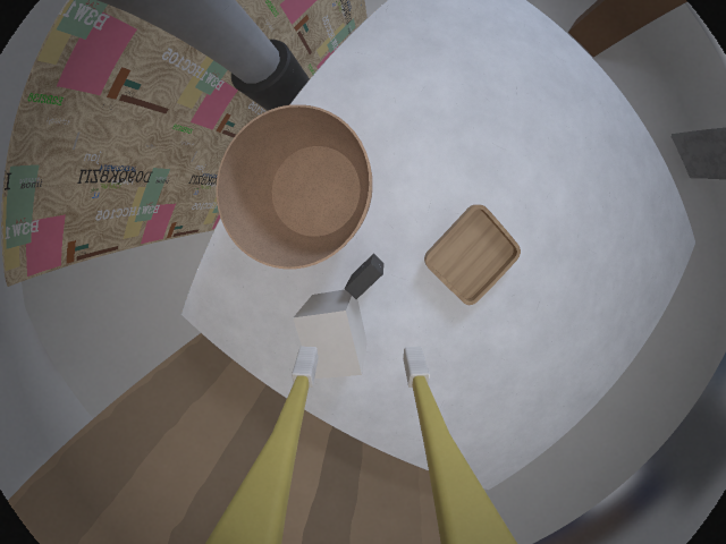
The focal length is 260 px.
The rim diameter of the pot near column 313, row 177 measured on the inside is 14.7 cm.
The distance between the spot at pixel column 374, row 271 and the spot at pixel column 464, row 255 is 12.0 cm.
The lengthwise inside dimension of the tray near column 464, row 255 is 9.2 cm.
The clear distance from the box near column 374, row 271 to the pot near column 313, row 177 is 3.1 cm.
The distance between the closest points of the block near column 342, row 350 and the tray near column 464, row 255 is 9.3 cm.
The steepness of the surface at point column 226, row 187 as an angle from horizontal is 89°.
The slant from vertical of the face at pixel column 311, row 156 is 90°.
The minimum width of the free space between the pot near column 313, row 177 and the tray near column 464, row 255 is 8.8 cm.
